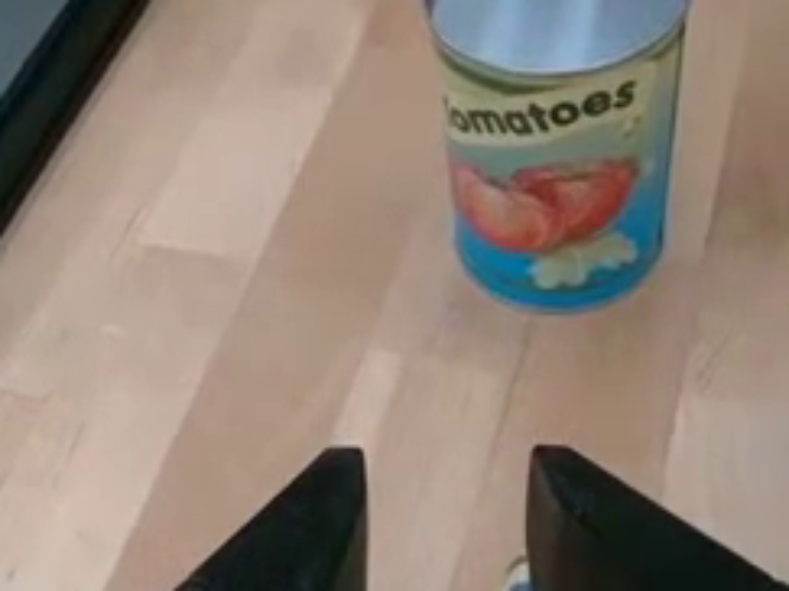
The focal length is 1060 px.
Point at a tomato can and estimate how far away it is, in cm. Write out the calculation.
Position in the image: (560, 108)
Opposite edges: (443, 105), (676, 105)
Size in pixels = 676 − 443 = 233 px
Real size ≈ 6.1 cm
Depth = focal length × real size ÷ size in pixels = 1060 × 6.1 ÷ 233 = 27.8 cm
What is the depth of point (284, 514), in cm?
8.7
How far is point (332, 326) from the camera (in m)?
0.34
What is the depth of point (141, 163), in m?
0.40
